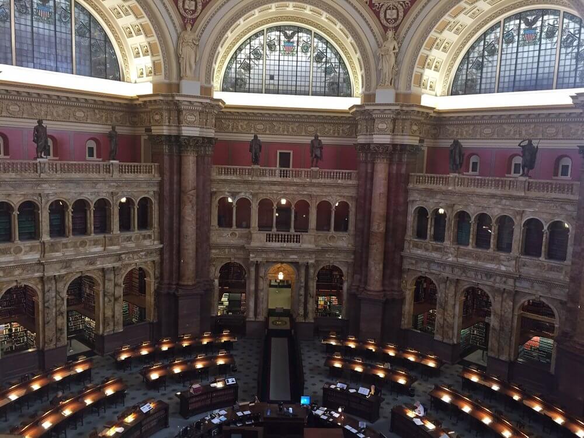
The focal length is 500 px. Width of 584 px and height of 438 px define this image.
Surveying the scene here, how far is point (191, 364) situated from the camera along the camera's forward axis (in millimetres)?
26078

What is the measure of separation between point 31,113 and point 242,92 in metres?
13.0

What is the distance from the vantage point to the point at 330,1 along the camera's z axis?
2998 centimetres

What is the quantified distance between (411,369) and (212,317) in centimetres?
1302

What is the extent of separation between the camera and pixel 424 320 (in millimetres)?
32969

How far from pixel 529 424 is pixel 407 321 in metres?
9.48

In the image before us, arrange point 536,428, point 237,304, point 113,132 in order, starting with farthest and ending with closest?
point 237,304 → point 113,132 → point 536,428

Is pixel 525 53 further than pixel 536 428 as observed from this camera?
Yes

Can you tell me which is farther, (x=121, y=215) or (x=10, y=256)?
(x=121, y=215)

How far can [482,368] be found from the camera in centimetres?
2894

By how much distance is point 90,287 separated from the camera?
3120 centimetres

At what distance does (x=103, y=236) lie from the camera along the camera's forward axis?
28.1 meters

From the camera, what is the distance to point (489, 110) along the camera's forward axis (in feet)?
94.4

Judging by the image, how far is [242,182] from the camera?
3120cm

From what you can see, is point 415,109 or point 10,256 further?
point 415,109

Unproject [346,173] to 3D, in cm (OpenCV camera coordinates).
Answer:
(346, -287, 3158)

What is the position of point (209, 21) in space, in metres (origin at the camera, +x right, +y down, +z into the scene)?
(-4.82, -11.61, 29.22)

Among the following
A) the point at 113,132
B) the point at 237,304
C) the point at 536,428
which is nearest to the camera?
the point at 536,428

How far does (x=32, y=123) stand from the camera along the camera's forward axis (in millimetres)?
26844

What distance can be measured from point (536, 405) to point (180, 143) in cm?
2301

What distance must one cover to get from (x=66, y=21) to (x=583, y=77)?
2921 centimetres

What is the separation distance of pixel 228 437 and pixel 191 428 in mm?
2070

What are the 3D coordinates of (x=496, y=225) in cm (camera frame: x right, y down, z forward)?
(1120, 34, 2723)
